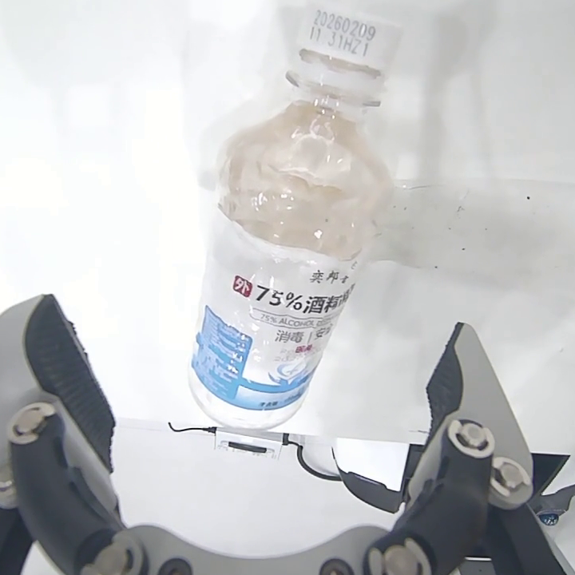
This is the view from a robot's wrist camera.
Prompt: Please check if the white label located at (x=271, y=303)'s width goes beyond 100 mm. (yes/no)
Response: No.

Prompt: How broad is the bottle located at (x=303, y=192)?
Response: ~58 mm.

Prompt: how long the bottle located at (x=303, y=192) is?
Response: ~166 mm.

